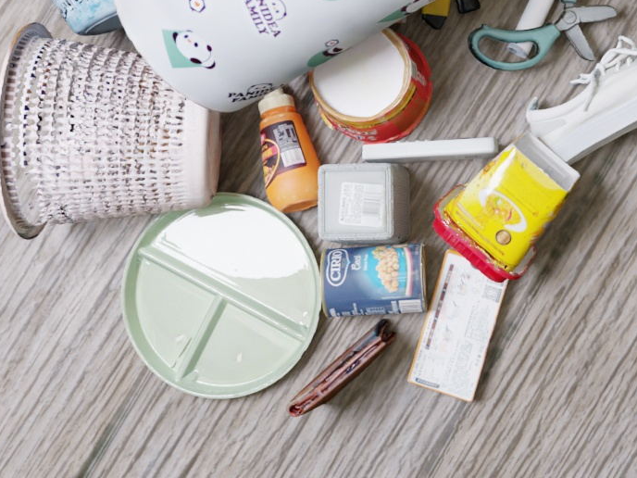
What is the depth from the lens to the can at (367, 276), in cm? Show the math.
Opposite edges: (322, 280), (425, 280)
Real size across the line of sight ~ 11.3 cm
Size in the image = 425 - 322 = 103 px
Focal length ~ 850 px
Depth = focal length * real size / size in the image = 850 * 11.3 / 103 = 93.3 cm
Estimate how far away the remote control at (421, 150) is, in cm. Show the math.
Opposite edges: (361, 154), (498, 147)
Real size across the line of sight ~ 15.2 cm
Size in the image = sqrt((498 - 361)**2 + (154 - 147)**2) = 137 px
Depth = focal length * real size / size in the image = 850 * 15.2 / 137 = 94.3 cm
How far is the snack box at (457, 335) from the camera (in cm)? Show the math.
Opposite edges: (467, 260), (428, 389)
Real size across the line of sight ~ 14.9 cm
Size in the image = sqrt((467 - 428)**2 + (389 - 260)**2) = 135 px
Depth = focal length * real size / size in the image = 850 * 14.9 / 135 = 93.8 cm
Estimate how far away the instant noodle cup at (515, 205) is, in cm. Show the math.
Opposite edges: (553, 151), (464, 257)
Real size across the line of sight ~ 14.5 cm
Size in the image = sqrt((553 - 464)**2 + (257 - 151)**2) = 138 px
Depth = focal length * real size / size in the image = 850 * 14.5 / 138 = 89.3 cm
